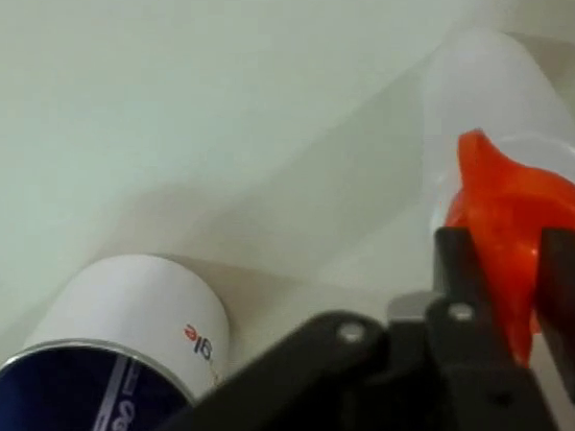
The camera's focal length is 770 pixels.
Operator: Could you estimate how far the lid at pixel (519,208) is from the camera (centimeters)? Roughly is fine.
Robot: Somewhere near 17 centimeters.
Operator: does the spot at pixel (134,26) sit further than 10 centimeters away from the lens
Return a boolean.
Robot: true
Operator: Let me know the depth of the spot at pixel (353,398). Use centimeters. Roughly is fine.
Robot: The depth is 12 centimeters.
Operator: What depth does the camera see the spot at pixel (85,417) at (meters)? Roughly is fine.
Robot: That's 0.39 meters.
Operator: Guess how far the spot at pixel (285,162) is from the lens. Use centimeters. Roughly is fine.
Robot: Looks like 37 centimeters.
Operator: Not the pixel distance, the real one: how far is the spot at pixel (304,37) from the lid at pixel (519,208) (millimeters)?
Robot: ~194 millimeters
